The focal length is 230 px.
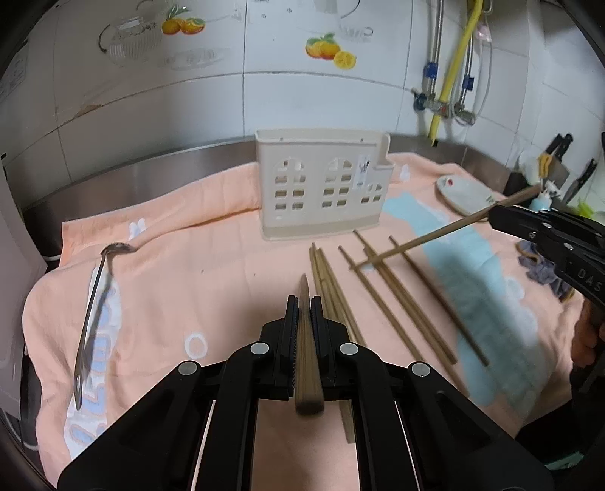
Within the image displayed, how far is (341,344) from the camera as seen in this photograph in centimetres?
8.2

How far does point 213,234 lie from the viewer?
0.323 m

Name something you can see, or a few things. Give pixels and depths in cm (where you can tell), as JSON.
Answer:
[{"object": "peach towel", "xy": [212, 265], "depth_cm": 27.8}, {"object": "cream utensil holder", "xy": [321, 186], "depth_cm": 28.6}, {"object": "small dish", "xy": [467, 192], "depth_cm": 48.3}, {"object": "wooden chopstick", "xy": [307, 362], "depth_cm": 7.8}, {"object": "ladle", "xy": [91, 302]}]

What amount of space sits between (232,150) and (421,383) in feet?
1.173

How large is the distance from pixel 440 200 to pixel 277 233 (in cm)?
38.2

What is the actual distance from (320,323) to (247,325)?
5.89 inches

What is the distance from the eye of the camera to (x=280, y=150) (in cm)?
24.4

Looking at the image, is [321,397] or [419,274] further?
[419,274]

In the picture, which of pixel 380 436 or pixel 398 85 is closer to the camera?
pixel 380 436

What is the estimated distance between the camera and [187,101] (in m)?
0.267

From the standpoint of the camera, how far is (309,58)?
0.954 ft

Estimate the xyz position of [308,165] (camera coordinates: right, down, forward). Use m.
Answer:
(0.005, -0.092, 0.262)

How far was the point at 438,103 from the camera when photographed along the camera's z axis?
358mm

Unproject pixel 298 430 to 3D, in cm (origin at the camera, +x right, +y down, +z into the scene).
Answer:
(-0.5, 15.3, 14.7)

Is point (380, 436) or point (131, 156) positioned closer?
point (380, 436)

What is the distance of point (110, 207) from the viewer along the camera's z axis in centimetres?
28.2

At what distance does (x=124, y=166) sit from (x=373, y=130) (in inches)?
18.22

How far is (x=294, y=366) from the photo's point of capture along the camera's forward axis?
0.078 m
